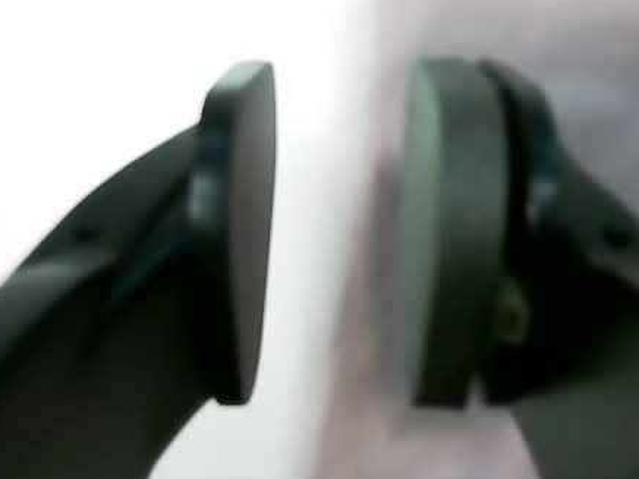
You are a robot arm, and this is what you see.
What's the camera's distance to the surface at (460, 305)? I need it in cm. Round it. 9
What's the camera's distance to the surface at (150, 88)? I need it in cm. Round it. 19
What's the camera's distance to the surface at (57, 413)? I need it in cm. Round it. 7
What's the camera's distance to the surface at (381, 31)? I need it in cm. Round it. 19
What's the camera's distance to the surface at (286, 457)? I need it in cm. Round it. 22
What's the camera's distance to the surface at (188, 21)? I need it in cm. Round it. 19
